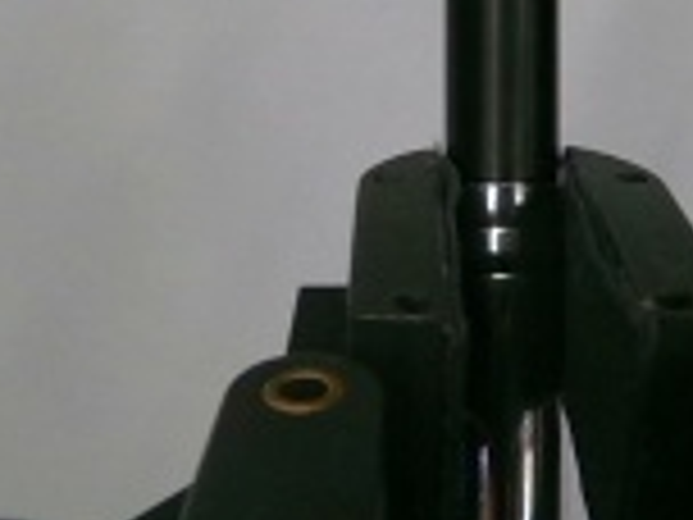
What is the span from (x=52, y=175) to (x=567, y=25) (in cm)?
11.9

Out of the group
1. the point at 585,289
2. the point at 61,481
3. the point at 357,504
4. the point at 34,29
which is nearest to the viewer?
the point at 357,504

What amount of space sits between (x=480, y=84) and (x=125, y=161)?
0.147 m

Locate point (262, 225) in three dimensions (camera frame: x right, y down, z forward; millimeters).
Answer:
(-18, -8, 213)

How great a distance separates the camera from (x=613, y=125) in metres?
0.208

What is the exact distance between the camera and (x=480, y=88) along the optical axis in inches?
3.38

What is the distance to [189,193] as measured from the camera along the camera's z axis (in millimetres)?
216

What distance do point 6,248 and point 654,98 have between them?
0.144m

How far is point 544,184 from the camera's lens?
8.7 centimetres

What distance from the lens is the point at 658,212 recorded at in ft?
0.281

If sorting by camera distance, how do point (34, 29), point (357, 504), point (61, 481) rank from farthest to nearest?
1. point (34, 29)
2. point (61, 481)
3. point (357, 504)

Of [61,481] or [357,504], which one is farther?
[61,481]

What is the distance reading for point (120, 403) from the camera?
0.208 meters

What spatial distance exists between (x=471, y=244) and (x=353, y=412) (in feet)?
0.086

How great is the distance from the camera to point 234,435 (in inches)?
2.62

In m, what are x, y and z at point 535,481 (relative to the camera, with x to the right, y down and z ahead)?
(0.017, 0.020, 0.090)

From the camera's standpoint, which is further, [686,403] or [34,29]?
[34,29]

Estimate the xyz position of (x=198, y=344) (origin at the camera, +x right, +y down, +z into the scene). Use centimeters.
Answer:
(-3.0, 1.7, 20.9)

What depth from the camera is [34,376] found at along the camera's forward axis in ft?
0.695

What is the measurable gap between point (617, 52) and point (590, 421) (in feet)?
0.480

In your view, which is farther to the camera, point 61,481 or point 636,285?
point 61,481

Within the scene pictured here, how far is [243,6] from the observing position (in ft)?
0.737
